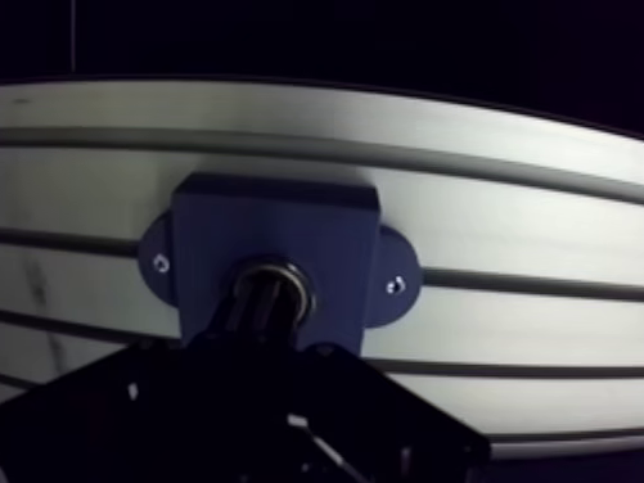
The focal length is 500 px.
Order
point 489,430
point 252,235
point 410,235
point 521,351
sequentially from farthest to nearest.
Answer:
point 489,430 → point 521,351 → point 410,235 → point 252,235

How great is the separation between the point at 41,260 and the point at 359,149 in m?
0.160

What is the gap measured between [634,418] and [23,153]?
1.180ft

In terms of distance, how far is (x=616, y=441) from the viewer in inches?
9.88

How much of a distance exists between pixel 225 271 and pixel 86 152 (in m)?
0.082

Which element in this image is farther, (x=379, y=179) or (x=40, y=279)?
(x=40, y=279)

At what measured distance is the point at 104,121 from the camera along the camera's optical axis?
0.185 m

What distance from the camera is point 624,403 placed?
236 millimetres

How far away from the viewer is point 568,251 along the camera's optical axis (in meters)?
0.198

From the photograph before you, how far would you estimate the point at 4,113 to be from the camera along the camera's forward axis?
0.184 m

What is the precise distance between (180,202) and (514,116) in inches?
5.11

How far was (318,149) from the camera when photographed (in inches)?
7.54

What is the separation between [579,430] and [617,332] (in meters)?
0.072

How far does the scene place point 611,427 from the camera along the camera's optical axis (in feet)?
0.801

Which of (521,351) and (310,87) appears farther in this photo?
(521,351)

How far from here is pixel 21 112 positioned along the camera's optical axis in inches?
7.25

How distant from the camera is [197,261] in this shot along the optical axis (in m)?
0.182

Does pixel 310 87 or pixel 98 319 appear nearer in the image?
pixel 310 87

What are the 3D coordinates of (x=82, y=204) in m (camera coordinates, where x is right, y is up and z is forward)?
(-0.107, 0.017, 0.201)

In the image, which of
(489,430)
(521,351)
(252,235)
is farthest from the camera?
(489,430)

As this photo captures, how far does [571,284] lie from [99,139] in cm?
22.3

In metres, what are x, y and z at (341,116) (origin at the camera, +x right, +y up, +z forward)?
(0.007, 0.047, 0.181)

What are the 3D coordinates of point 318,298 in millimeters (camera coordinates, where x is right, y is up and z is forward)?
(-1, -21, 185)
